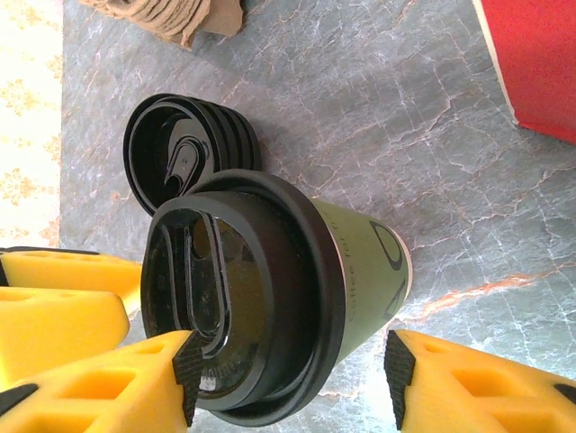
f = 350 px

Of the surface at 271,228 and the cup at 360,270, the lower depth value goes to the surface at 271,228.
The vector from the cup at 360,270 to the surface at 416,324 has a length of 3.5 inches.
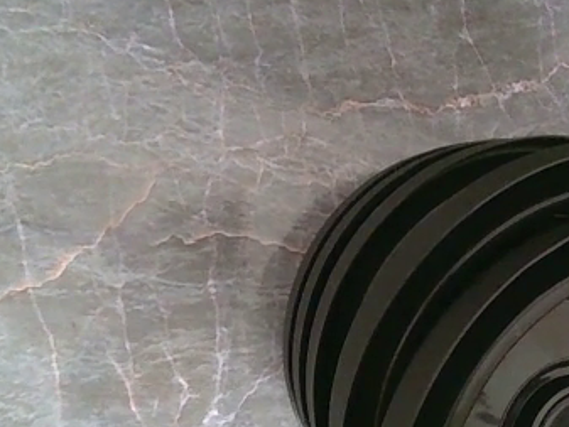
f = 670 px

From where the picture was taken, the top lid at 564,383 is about 4.2 inches away.
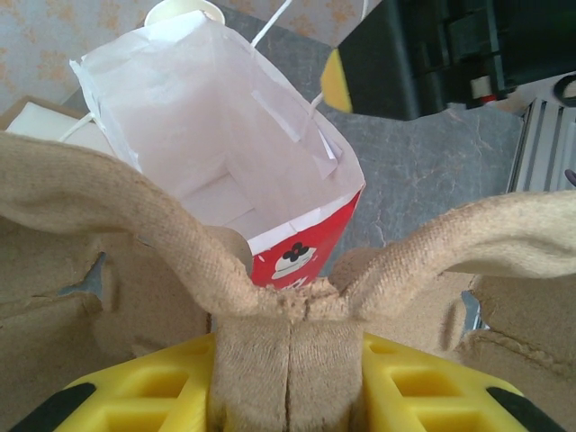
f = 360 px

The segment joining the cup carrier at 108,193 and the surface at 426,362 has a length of 2.7 inches.
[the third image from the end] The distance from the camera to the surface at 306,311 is 4.0 inches.
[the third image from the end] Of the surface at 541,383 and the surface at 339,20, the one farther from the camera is the surface at 339,20.
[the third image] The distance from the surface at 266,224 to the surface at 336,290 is 17.5 inches.
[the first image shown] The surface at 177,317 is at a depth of 5.0 inches.
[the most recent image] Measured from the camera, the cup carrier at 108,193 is 2.2 inches away.
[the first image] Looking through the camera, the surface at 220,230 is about 4.4 inches away.
